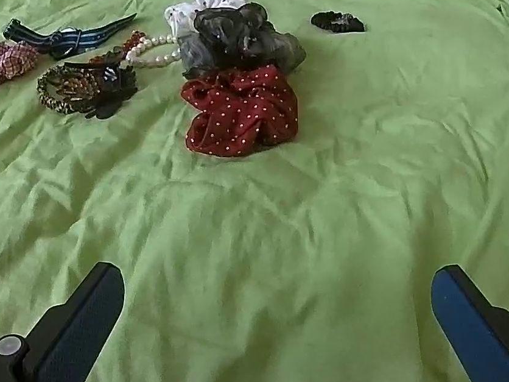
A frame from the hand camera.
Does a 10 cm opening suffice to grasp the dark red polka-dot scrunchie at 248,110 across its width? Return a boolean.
true

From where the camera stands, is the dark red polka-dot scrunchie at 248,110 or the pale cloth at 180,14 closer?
the dark red polka-dot scrunchie

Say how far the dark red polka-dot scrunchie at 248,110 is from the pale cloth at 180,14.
roughly 17.9 cm

